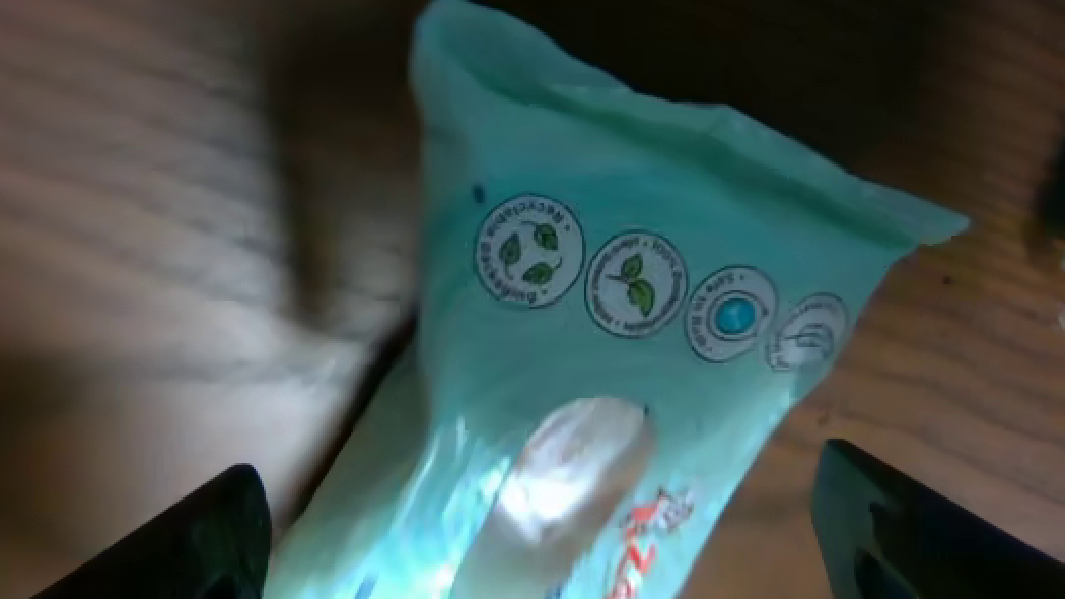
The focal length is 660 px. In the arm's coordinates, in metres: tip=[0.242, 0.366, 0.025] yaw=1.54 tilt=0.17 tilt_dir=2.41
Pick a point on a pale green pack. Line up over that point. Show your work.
Pale green pack: at (652, 297)
Where the gripper would land: (520, 502)
Offset right in the picture ≈ 0.018 m
Offset up in the picture ≈ 0.032 m
Picture right, in the arm's axes = (cos(yaw), sin(yaw)) = (cos(1.54), sin(1.54)) = (0.031, 1.000)
Picture up, in the arm's axes = (-sin(yaw), cos(yaw)) = (-1.000, 0.031)
Move = offset right · picture right + offset up · picture up = 0.018 · (0.031, 1.000) + 0.032 · (-1.000, 0.031) = (-0.031, 0.019) m
New position = tip + move = (0.242, 0.366) + (-0.031, 0.019) = (0.211, 0.385) m
Distance to move = √((-0.031)² + 0.019²) = 0.036 m
Lined up before the move (within 0.02 m)? 0.036 ≥ 0.02, so no
